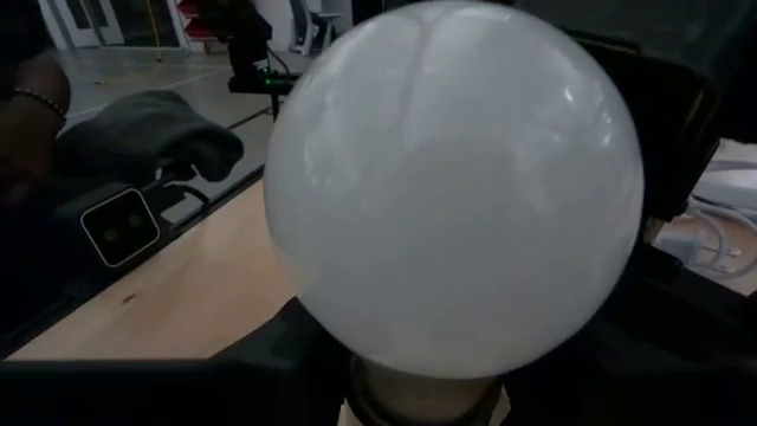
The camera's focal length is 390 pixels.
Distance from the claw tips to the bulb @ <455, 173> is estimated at 0.063 m.
